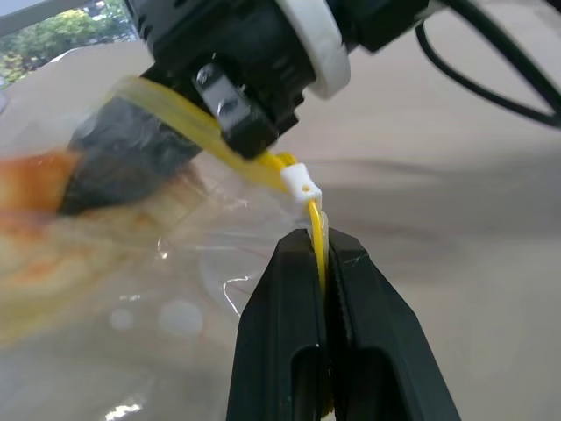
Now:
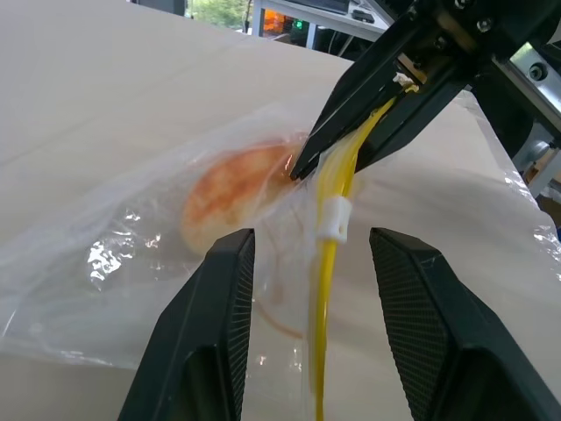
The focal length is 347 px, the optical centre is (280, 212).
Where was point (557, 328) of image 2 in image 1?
out of view
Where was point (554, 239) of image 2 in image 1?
out of view
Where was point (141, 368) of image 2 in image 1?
on the gripper
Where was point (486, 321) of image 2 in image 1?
on the gripper
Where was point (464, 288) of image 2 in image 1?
on the gripper
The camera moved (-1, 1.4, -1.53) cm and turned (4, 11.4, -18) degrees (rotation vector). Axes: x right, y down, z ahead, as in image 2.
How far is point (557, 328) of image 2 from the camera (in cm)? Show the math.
Match in image 1: out of view, so can't triangulate
Depth by eye ~ 19.8 cm
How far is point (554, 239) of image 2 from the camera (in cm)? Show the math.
Match in image 1: out of view, so can't triangulate
Depth by eye ~ 27.1 cm
